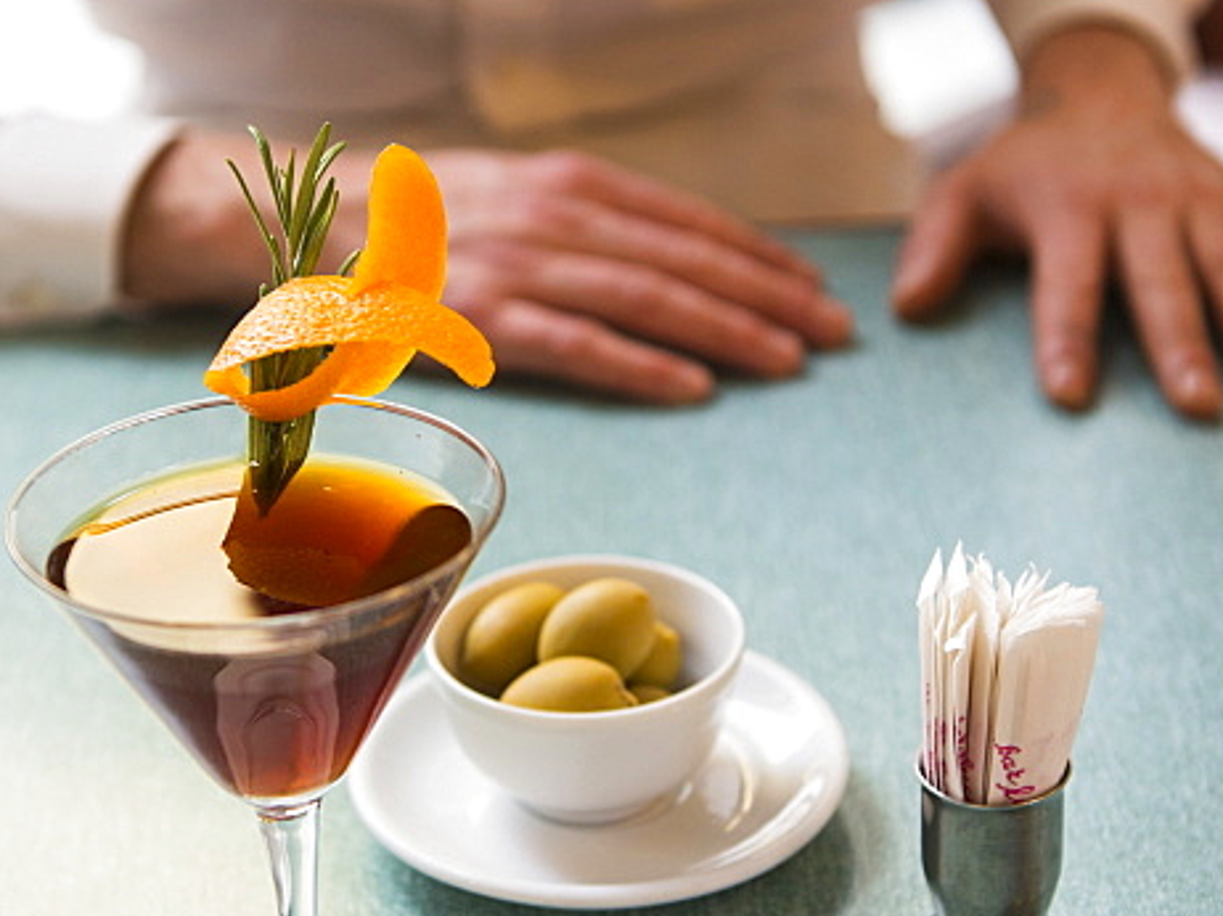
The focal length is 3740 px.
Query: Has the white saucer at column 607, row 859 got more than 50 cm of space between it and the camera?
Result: yes
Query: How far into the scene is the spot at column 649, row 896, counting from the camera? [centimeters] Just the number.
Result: 82.4
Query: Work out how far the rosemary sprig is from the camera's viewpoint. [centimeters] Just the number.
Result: 75.5
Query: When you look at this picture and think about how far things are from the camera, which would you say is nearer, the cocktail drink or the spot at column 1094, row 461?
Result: cocktail drink
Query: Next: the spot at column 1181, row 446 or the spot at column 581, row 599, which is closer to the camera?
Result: spot at column 581, row 599
